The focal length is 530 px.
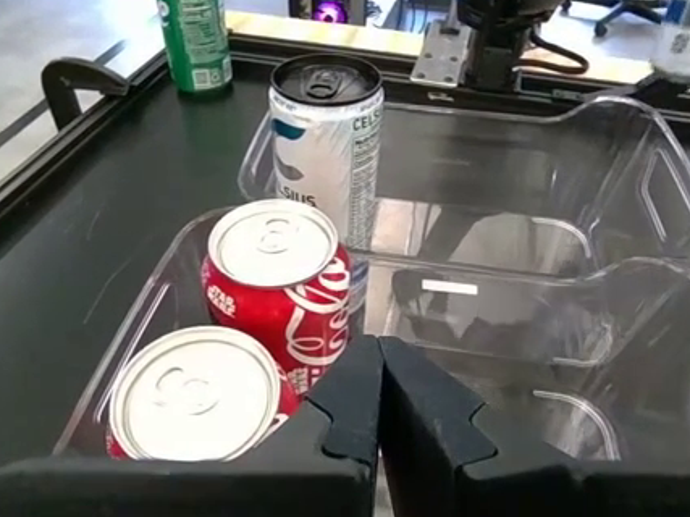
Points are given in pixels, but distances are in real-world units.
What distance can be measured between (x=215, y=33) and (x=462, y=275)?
0.393 m

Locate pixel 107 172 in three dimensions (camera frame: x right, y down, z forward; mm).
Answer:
(-215, -78, 466)

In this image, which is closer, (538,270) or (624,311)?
(624,311)

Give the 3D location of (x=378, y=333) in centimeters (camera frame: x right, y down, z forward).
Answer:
(2.2, 4.9, 34.1)

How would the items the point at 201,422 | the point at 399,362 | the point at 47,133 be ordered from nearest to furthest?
the point at 399,362 → the point at 201,422 → the point at 47,133

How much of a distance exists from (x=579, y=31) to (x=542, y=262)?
3.251 metres

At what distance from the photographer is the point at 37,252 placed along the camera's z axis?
1.283 ft

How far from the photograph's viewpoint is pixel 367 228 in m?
0.300

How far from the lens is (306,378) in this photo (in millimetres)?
232

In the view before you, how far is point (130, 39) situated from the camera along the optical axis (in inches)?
106.30

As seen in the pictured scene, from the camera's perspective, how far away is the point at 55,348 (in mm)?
330

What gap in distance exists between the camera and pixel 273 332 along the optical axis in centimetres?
20.6

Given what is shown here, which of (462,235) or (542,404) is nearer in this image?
(542,404)

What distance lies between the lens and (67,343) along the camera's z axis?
33.2 cm

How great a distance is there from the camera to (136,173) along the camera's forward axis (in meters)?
0.465

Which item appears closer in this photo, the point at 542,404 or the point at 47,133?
the point at 542,404

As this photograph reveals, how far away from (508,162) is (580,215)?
73 mm

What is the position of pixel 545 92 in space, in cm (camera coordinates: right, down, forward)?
(21.6, -17.9, 57.3)

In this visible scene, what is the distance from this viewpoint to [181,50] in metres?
0.535

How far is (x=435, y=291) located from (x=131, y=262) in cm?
22.9

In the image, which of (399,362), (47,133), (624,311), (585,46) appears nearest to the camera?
(399,362)

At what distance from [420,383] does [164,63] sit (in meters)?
0.598

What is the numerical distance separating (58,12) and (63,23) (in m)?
0.188
